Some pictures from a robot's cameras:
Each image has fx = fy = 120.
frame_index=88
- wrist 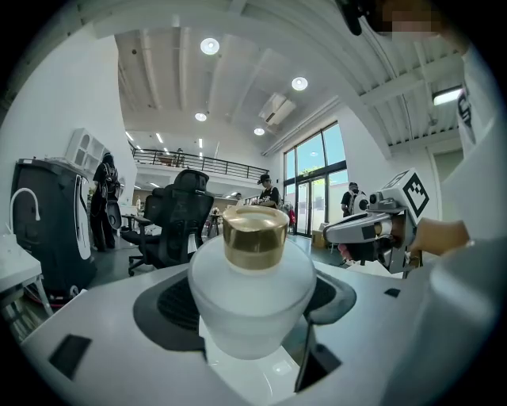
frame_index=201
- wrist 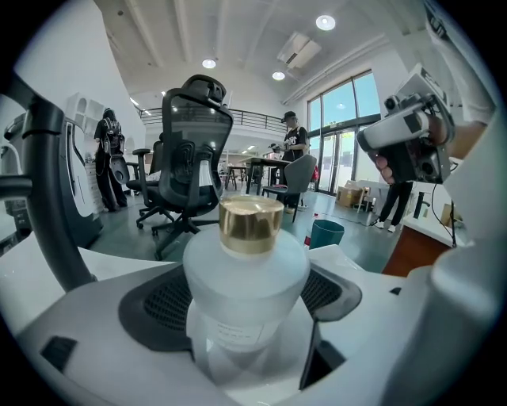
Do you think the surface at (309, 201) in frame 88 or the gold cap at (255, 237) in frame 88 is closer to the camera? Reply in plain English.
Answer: Of the two, the surface at (309, 201) in frame 88 and the gold cap at (255, 237) in frame 88, the one nearest the camera is the gold cap at (255, 237) in frame 88.
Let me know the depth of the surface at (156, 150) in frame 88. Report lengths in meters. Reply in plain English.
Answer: The camera sees the surface at (156, 150) in frame 88 at a depth of 4.72 metres.
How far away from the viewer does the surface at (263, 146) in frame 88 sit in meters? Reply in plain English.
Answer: The range from the camera to the surface at (263, 146) in frame 88 is 6.66 metres.
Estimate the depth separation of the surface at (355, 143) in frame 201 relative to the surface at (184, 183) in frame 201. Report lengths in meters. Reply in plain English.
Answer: Compared with the surface at (184, 183) in frame 201, the surface at (355, 143) in frame 201 is farther from the lens by 2.21 metres.
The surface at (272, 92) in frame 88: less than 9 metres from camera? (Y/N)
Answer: Y.
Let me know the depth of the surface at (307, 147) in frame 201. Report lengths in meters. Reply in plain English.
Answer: The distance between the camera and the surface at (307, 147) in frame 201 comes out to 1.61 metres.
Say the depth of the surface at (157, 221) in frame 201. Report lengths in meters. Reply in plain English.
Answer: The surface at (157, 221) in frame 201 appears at a camera distance of 1.19 metres.
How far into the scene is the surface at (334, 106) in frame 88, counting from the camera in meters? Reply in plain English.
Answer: Judging by eye, the surface at (334, 106) in frame 88 is 3.00 metres from the camera.
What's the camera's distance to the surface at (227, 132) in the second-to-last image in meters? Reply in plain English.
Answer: The surface at (227, 132) in the second-to-last image appears at a camera distance of 5.76 metres.
